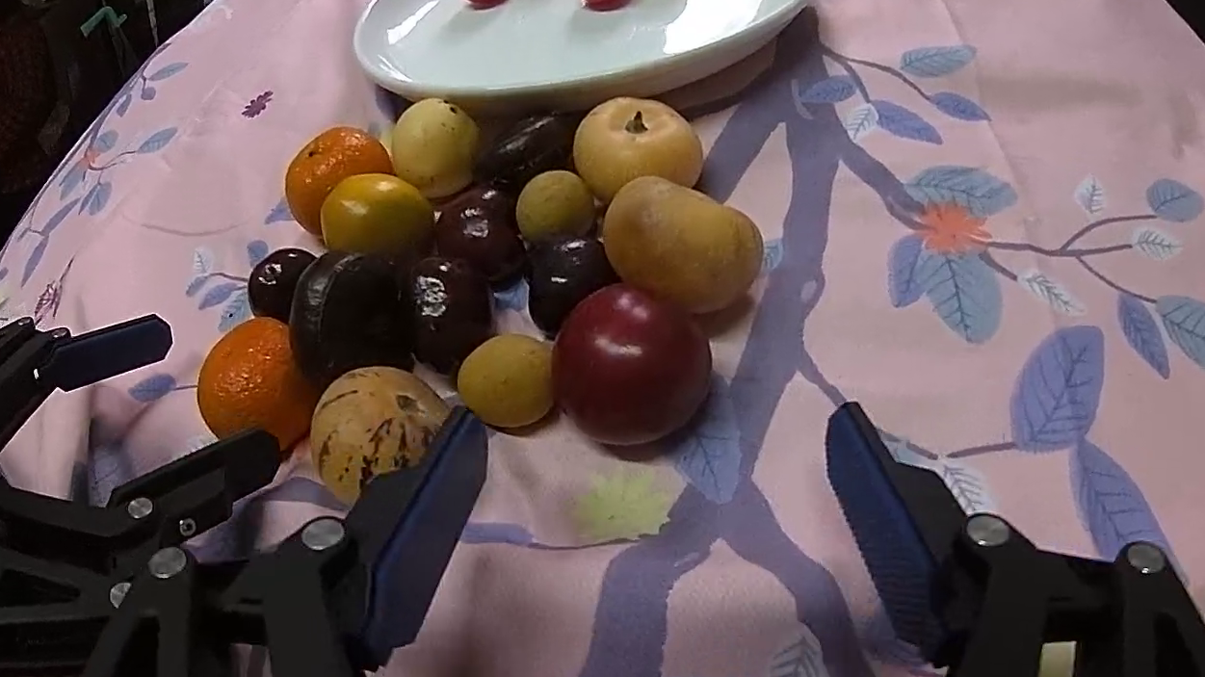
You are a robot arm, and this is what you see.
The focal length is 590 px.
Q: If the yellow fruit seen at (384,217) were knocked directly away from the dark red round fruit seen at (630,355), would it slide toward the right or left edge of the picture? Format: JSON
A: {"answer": "left"}
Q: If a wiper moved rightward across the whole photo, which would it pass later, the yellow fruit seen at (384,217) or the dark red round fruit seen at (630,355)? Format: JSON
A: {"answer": "the dark red round fruit"}
